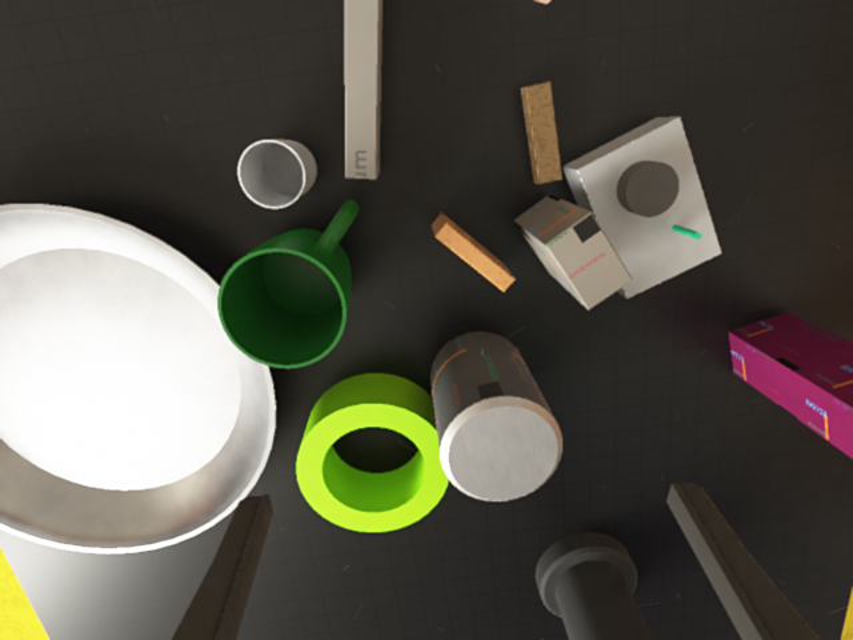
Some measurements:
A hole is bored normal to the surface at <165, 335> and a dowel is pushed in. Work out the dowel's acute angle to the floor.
Around 90°.
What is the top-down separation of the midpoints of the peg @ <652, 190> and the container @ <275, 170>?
Around 23.1 cm.
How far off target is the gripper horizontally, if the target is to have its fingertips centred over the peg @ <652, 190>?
Around 14.7 cm.
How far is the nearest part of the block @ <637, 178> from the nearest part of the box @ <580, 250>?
Around 0.7 cm.
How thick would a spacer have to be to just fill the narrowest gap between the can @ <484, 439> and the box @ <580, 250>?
Around 5.9 cm.
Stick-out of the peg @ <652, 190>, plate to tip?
Around 1.5 cm.
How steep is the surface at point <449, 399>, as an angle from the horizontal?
Around 90°.
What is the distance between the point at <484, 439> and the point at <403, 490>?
Around 13.5 cm.
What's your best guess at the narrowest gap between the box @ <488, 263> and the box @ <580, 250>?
Around 2.3 cm.
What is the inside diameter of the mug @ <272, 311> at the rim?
Around 6.8 cm.
